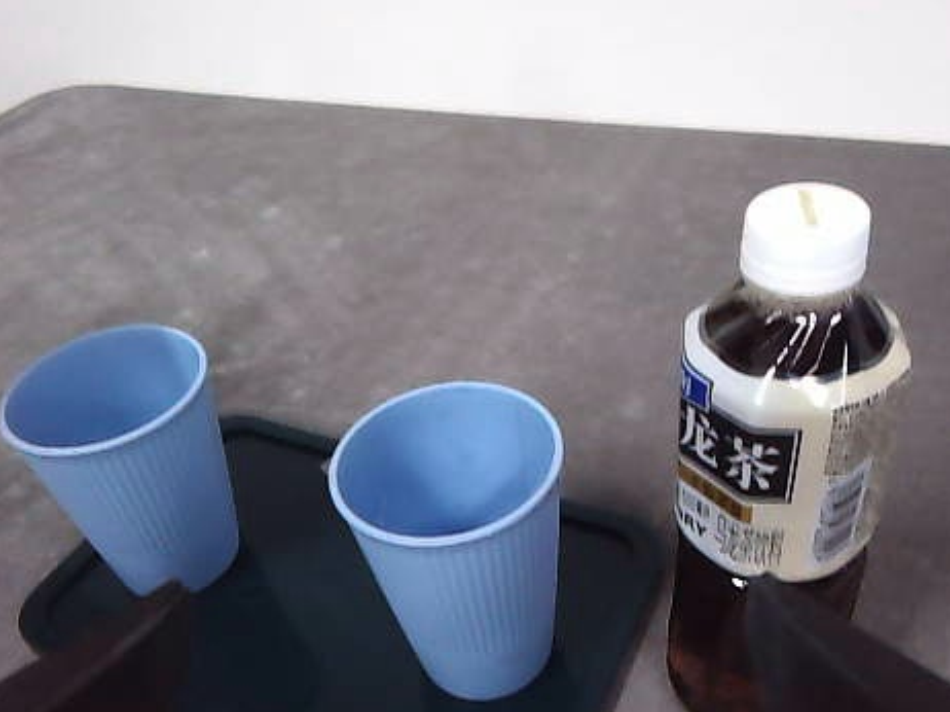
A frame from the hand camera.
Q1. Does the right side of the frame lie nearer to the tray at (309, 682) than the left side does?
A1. no

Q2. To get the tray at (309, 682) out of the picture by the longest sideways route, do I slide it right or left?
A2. right

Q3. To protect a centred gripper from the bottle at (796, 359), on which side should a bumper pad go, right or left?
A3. right

